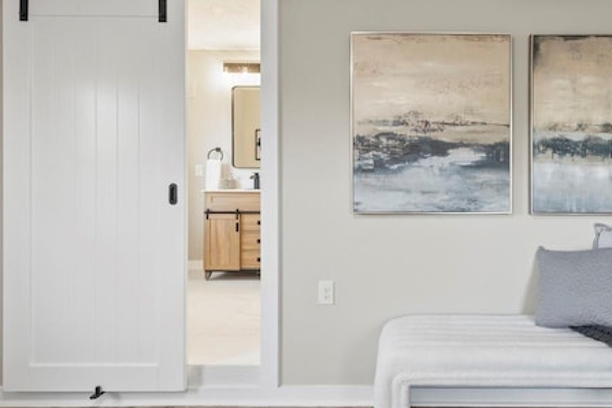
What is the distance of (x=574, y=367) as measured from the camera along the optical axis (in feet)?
6.92

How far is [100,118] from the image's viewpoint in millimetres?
2859

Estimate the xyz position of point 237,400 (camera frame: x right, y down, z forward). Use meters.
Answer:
(-0.35, 1.01, 2.87)

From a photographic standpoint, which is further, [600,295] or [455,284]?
[455,284]

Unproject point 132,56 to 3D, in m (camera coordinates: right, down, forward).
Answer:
(-0.88, -0.75, 2.83)

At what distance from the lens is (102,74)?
9.33ft

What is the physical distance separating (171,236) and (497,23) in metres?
2.00

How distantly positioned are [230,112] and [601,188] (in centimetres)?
445

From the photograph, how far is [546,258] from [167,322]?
1911 mm

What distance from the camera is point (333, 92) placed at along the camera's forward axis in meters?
2.81

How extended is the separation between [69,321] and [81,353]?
0.59 ft

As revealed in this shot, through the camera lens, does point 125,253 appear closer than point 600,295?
No

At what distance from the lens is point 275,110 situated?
280 centimetres

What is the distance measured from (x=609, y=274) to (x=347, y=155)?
54.0 inches

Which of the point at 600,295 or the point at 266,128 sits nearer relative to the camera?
the point at 600,295

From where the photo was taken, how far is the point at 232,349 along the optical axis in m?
3.39

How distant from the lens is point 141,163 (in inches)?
112

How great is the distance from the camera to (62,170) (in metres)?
2.88

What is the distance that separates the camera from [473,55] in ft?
8.93

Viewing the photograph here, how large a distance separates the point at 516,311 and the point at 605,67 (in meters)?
1.33

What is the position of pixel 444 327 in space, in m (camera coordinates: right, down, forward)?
(0.64, 0.57, 2.49)
